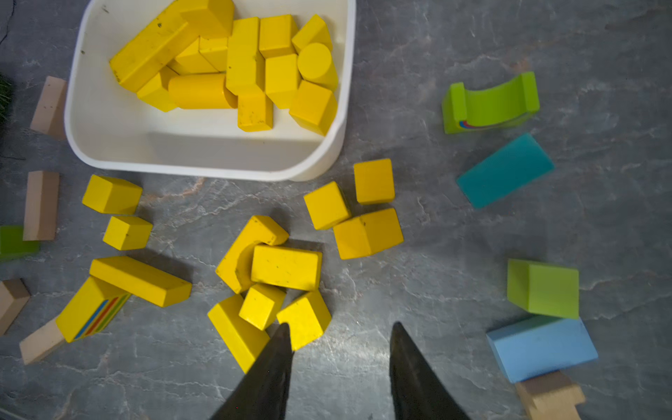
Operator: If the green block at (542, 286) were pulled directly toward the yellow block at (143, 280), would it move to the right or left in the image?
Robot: left
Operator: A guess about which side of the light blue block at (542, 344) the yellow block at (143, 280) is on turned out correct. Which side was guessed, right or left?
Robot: left
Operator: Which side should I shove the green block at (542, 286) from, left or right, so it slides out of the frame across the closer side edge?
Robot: left
